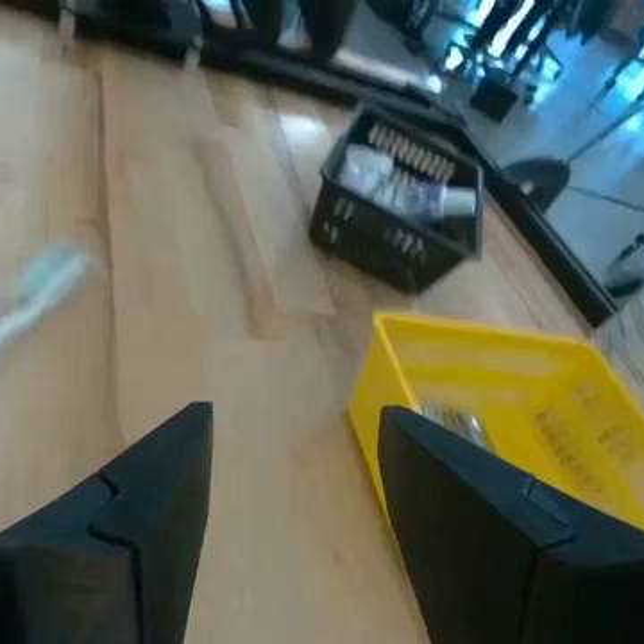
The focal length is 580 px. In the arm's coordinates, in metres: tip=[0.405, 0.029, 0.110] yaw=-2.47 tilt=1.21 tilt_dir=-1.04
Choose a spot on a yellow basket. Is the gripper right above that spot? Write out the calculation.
Yellow basket: pixel (569, 428)
Going straight down, the gripper lands: below the picture
Gap right in the picture ~ 0.214 m
Gap up in the picture ~ 0.130 m
Picture right, in the arm's axes = (cos(yaw), sin(yaw)) = (cos(-2.47), sin(-2.47)) = (-0.783, -0.622)
Picture up, in the arm's axes = (-sin(yaw), cos(yaw)) = (0.622, -0.783)
Move = gap right * picture right + gap up * picture up = 0.214 * (-0.783, -0.622) + 0.130 * (0.622, -0.783) = (-0.087, -0.235) m
Target = tip + move = (0.405, 0.029) + (-0.087, -0.235) = (0.318, -0.206) m
Distance to move = sqrt((-0.087)**2 + (-0.235)**2) = 0.251 m
Lined up (within 0.02 m)? 0.251 >= 0.02, so no
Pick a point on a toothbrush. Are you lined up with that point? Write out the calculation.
Toothbrush: pixel (52, 274)
Going straight down, the gripper lands: below the picture
Gap right in the picture ~ -0.072 m
Gap up in the picture ~ 0.146 m
Picture right, in the arm's axes = (cos(yaw), sin(yaw)) = (cos(-2.47), sin(-2.47)) = (-0.783, -0.622)
Picture up, in the arm's axes = (-sin(yaw), cos(yaw)) = (0.622, -0.783)
Move = gap right * picture right + gap up * picture up = -0.072 * (-0.783, -0.622) + 0.146 * (0.622, -0.783) = (0.147, -0.070) m
Target = tip + move = (0.405, 0.029) + (0.147, -0.070) = (0.552, -0.041) m
Distance to move = sqrt(0.147**2 + (-0.070)**2) = 0.163 m
Lined up (within 0.02 m)? 0.163 >= 0.02, so no
